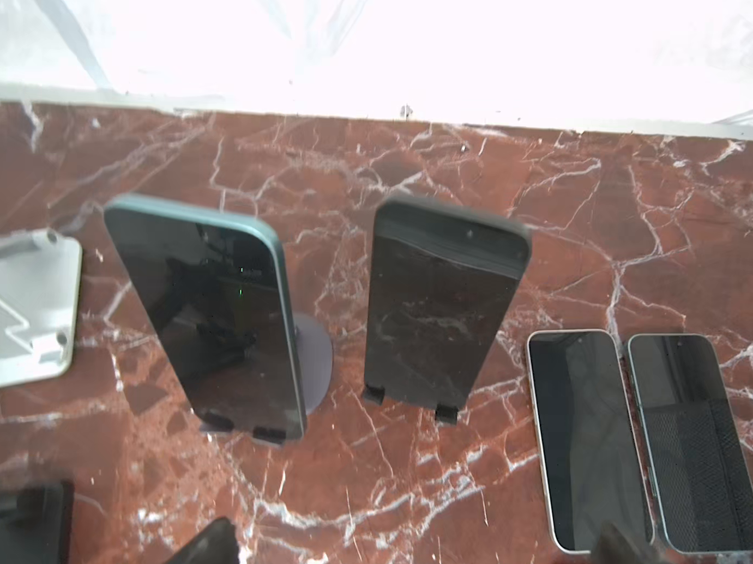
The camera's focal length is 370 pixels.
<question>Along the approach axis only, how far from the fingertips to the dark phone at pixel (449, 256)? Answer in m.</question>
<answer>0.102 meters</answer>
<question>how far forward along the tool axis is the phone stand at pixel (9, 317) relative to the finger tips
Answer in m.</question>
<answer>0.159 meters</answer>
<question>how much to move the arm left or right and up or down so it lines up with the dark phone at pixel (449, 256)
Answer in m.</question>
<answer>right: 0.019 meters, up: 0.038 meters</answer>
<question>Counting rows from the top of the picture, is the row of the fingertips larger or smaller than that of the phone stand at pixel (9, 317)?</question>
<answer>larger</answer>
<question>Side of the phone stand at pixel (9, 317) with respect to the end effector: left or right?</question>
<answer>left</answer>
